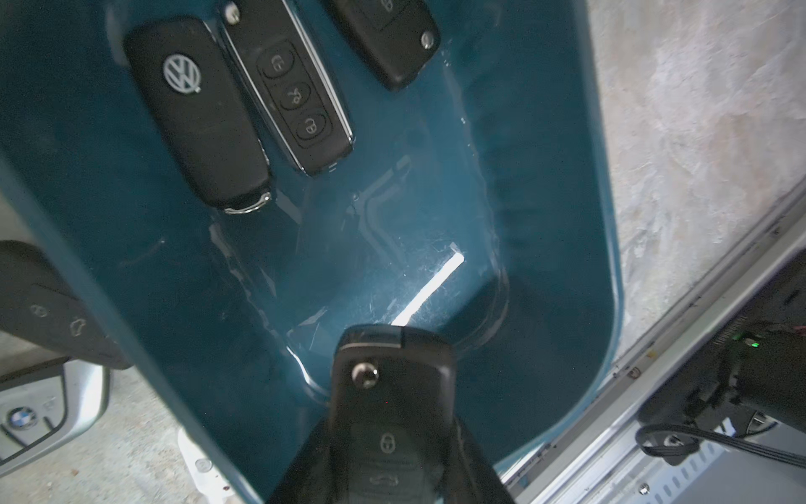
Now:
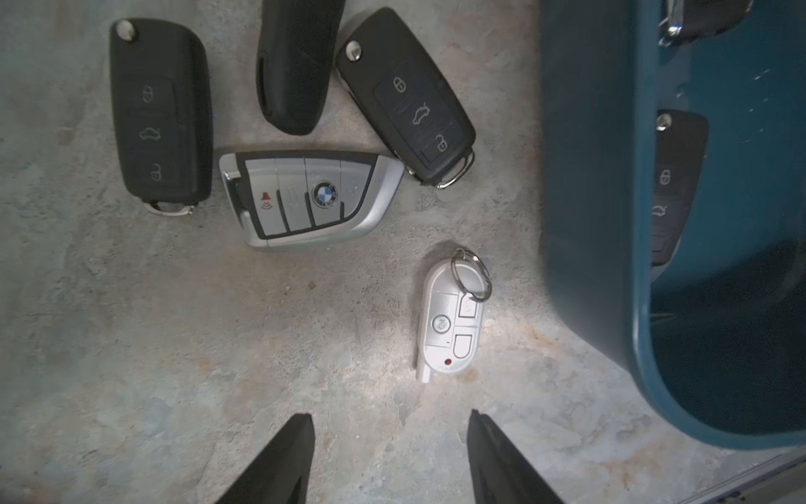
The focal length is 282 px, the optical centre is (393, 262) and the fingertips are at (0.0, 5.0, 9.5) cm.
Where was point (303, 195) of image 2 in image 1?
out of view
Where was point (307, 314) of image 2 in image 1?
[83, 495]
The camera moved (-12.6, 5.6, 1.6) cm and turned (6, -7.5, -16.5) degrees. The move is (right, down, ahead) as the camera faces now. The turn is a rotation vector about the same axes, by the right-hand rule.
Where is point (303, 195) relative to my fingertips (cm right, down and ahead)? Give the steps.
Match in image 1: out of view, so can't triangulate
Depth ≈ 11.9 cm
Right of the camera ≈ -3.8 cm
Down from the camera ≈ -2.6 cm
From the fingertips = (right, down, depth) - fingertips = (-3.8, -2.6, 11.9) - (0.0, 5.0, 9.5) = (-3.8, -7.6, 2.4) cm
Between the fingers? no
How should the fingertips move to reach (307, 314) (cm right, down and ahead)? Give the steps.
Match in image 1: (83, 495)
Lens distortion: small
With the camera's turn undone = (83, 495) rotated by (-6, 7.5, 16.5) degrees = (86, 421)
Parallax in x = 86 - 307 = -221 px
Pixels from centre = 86 - 393 = -307 px
Depth = (focal length · move right - pixels from centre · move ahead) / parallax = (282 · (-12.6) - (-307) · 1.6) / (-221) = (-3553.2 - (-491.2)) / (-221) = -3062 / (-221) = 13.9 cm
Right of the camera = (x - centre x) · depth / focal length = (307 - 393) · 13.9 / 282 = -4.2 cm
Down from the camera = (y - centre y) · depth / focal length = (314 - 262) · 13.9 / 282 = 2.6 cm
From the fingertips = (right, down, depth) - fingertips = (-4.2, 2.6, 13.9) - (0.0, 5.0, 9.5) = (-4.2, -2.4, 4.4) cm
Between the fingers? no
